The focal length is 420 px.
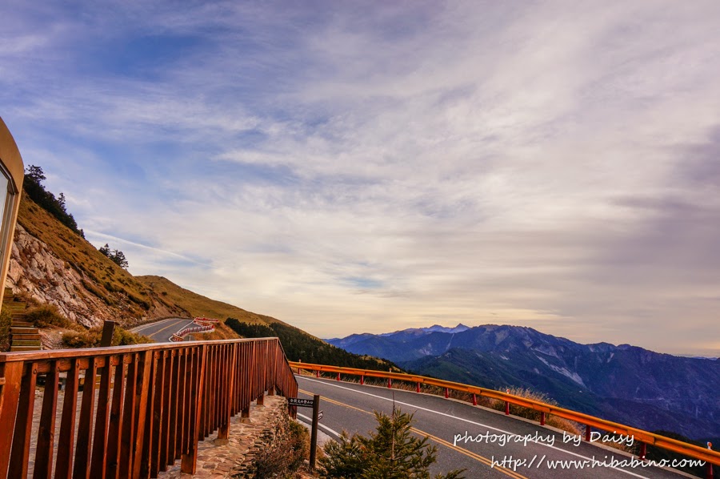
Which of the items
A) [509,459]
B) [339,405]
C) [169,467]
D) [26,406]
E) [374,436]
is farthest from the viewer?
[339,405]

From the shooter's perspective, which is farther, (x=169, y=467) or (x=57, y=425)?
(x=57, y=425)

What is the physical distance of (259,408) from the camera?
11031 millimetres

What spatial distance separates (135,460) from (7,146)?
327 centimetres

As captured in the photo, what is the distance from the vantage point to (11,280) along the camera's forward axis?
27328 millimetres

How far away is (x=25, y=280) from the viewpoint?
95.7 feet

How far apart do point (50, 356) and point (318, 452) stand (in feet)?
36.8

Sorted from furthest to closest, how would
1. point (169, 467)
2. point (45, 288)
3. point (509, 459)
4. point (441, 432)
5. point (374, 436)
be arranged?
point (45, 288) → point (441, 432) → point (509, 459) → point (374, 436) → point (169, 467)

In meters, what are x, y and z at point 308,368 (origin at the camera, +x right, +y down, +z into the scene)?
(-3.69, 9.19, 29.88)

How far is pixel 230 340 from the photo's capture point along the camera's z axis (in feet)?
24.3

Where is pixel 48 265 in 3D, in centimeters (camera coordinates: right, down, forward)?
(-2640, 220, 3538)

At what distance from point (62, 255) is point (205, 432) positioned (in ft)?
165

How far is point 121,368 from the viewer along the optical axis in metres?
3.72

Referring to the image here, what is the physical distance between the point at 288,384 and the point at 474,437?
6759 mm

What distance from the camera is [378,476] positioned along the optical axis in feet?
19.9

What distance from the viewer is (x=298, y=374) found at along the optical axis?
30.6 meters

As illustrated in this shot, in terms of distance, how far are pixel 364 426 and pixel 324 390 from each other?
26.3ft

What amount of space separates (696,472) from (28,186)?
9002cm

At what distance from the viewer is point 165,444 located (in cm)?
488

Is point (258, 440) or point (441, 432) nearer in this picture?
point (258, 440)

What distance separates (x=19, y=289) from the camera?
2683 cm

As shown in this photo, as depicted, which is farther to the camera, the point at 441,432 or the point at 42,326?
the point at 42,326

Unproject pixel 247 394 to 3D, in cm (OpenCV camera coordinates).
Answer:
(-244, 336, 906)
